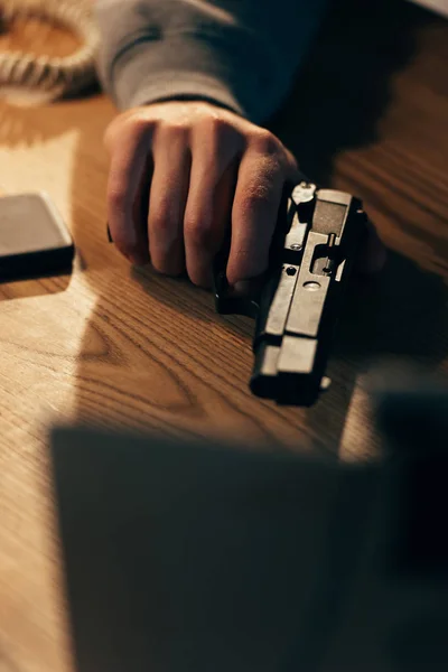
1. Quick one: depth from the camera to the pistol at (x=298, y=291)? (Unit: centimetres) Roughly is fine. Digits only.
55
